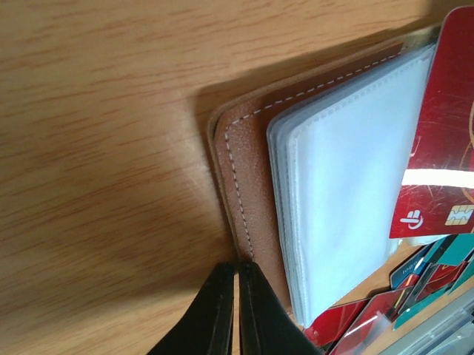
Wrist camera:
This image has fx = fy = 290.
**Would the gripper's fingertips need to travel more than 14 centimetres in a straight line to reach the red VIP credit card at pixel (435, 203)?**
no

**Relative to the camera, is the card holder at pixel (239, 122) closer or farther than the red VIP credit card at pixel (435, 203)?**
closer

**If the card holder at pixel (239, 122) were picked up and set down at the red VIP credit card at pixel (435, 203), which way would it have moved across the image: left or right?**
right

